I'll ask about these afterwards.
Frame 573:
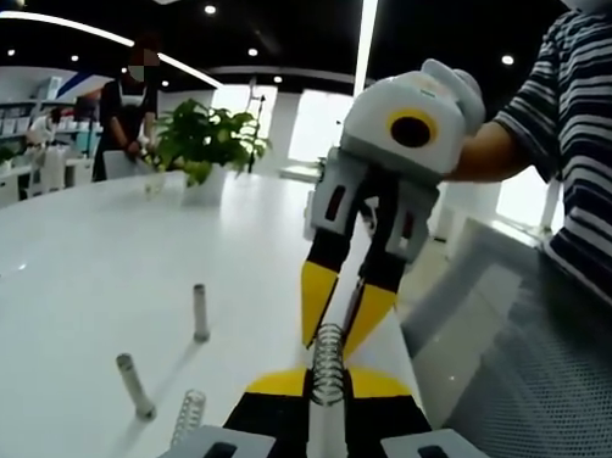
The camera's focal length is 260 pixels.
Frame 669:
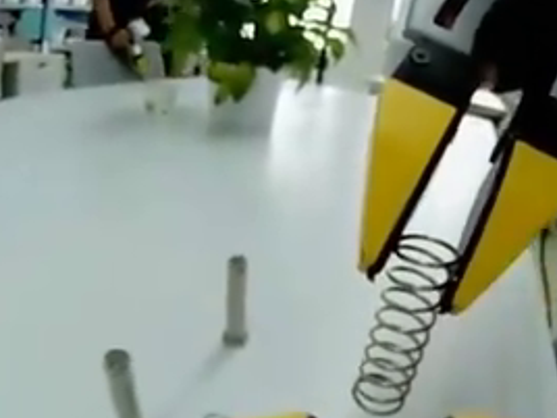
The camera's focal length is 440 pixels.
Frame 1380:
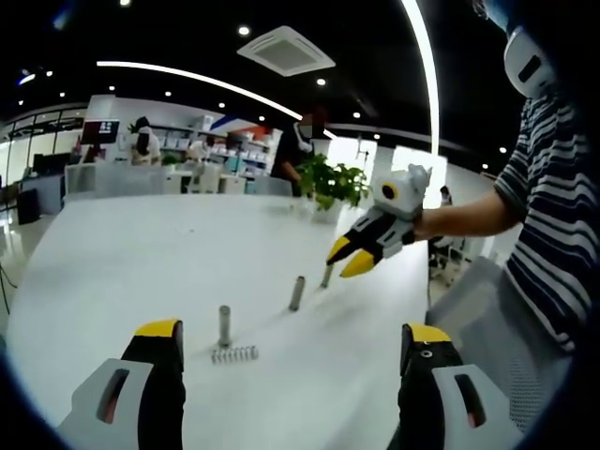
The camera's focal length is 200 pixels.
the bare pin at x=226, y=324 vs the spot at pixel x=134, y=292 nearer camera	The bare pin at x=226, y=324
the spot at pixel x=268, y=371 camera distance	0.174m
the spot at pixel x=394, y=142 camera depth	4.176m
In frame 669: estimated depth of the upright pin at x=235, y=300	0.259m
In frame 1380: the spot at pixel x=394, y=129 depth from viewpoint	3.787m
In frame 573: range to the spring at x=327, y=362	0.114m
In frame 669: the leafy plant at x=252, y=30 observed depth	0.758m
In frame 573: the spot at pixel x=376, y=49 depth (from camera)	2.873m
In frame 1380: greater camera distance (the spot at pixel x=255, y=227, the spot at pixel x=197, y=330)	The spot at pixel x=255, y=227
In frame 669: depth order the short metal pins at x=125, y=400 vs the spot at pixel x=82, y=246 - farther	The spot at pixel x=82, y=246
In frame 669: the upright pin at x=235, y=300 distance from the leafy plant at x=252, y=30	0.626m
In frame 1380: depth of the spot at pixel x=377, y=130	4.031m
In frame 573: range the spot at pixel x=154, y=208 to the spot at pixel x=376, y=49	3.598m
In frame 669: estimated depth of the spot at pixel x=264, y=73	0.781m
